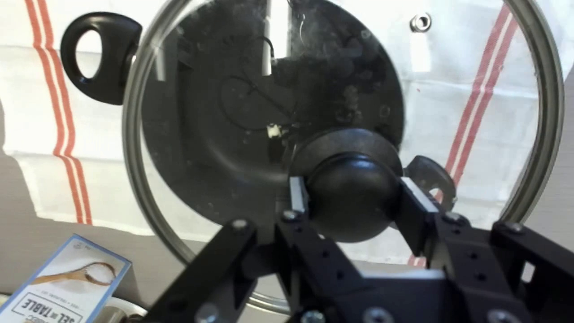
Could you check which is nearer to the camera, the surface at (498, 187) or the surface at (541, 141)? Reply in plain English.
Answer:
Pretty sure it's the surface at (541, 141).
Tell me the distance from the viewpoint to the surface at (469, 126). Reply in plain English.
Answer:
Maybe 0.41 metres.
What is the distance between the camera and the surface at (329, 248)? Reply in plain English.
Answer:
0.10 metres from the camera.
